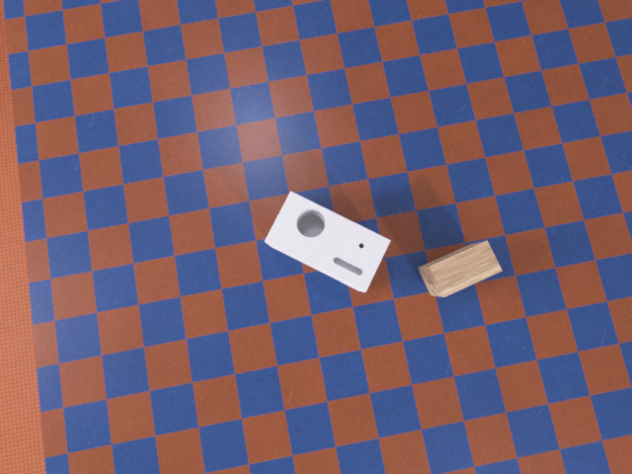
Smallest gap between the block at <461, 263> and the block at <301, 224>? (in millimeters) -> 44 mm
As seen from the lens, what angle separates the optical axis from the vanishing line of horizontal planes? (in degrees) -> 83 deg
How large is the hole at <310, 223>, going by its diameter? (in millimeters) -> 26 mm
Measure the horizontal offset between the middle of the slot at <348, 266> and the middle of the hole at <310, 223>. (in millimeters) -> 52 mm
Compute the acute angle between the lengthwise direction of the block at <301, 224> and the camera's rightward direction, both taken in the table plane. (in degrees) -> 27 deg
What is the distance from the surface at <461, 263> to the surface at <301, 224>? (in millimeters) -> 156 mm
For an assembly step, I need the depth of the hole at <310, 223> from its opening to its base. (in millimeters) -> 26 mm
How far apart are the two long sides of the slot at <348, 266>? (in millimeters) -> 6 mm
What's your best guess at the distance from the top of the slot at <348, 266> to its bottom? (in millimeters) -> 7 mm
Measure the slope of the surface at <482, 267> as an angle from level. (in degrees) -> 0 deg
